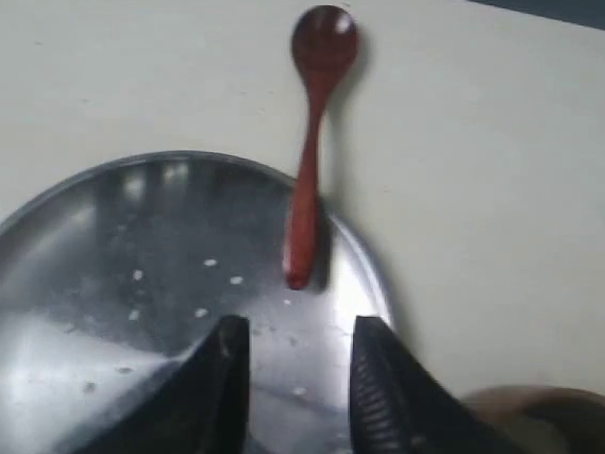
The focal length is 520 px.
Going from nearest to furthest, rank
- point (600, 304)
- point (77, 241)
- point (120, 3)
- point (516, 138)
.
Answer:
point (77, 241)
point (600, 304)
point (516, 138)
point (120, 3)

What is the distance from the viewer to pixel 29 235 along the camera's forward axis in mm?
239

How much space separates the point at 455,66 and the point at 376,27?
0.178 feet

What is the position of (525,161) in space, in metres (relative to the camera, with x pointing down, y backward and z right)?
(-0.037, -0.293, 0.125)

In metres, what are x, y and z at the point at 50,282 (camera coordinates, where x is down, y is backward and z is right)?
(0.025, -0.238, -0.113)

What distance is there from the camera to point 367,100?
30.2 cm

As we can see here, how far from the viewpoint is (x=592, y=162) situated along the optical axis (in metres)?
0.295

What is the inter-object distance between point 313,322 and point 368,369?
0.483ft

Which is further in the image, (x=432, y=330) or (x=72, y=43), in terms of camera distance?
(x=72, y=43)

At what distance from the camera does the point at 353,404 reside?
0.371ft

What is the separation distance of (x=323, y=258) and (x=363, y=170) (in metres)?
0.061

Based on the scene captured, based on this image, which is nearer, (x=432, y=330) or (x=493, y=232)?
(x=432, y=330)

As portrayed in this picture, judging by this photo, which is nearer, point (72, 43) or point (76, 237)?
point (76, 237)

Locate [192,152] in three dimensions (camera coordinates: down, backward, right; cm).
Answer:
(-3.7, -25.8, -5.4)

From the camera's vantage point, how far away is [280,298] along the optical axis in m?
0.248

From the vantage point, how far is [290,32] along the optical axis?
1.041 feet

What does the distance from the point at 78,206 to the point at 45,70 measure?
0.101m

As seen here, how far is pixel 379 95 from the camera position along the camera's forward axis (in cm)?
30.3

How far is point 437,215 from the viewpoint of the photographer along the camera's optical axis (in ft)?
0.908

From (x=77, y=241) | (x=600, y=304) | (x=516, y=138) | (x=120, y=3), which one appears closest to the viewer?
(x=77, y=241)

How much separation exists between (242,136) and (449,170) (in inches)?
4.52

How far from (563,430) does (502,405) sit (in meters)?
0.040

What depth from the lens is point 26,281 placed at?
0.235 metres
